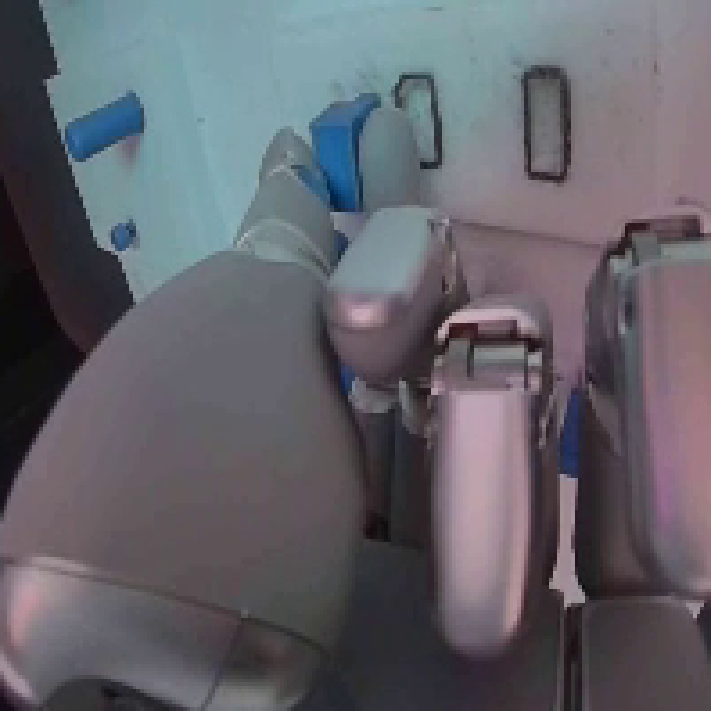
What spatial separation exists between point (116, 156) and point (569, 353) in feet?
0.77

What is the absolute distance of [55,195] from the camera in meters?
0.36

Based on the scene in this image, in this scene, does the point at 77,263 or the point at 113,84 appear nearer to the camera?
the point at 113,84

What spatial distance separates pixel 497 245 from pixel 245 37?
0.11m

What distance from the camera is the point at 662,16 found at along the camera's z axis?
0.09 meters

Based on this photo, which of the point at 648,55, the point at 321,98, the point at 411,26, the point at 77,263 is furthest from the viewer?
the point at 77,263

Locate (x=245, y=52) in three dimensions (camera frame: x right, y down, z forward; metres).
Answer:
(-0.040, -0.090, 0.163)

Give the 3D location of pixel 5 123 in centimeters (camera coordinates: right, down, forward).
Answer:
(-34.6, -17.3, 37.9)

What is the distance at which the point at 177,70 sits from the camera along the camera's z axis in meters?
0.19

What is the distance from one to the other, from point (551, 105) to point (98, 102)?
0.23m

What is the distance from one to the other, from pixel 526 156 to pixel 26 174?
467 millimetres

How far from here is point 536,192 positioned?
126 millimetres

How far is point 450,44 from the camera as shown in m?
0.12

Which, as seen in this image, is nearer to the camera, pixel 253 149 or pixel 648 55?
pixel 648 55

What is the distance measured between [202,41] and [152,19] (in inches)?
1.38

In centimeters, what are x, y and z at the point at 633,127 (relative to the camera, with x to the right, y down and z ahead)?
(6.9, -4.2, 10.4)

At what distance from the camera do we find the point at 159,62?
0.18 m

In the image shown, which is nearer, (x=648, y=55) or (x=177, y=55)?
(x=648, y=55)

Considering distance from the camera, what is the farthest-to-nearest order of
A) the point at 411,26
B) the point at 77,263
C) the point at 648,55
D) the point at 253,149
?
the point at 77,263 → the point at 253,149 → the point at 411,26 → the point at 648,55

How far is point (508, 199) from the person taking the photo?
0.432ft

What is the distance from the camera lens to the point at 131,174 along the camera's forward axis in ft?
0.78

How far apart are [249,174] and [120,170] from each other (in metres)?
0.10

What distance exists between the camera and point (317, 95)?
15.0 cm
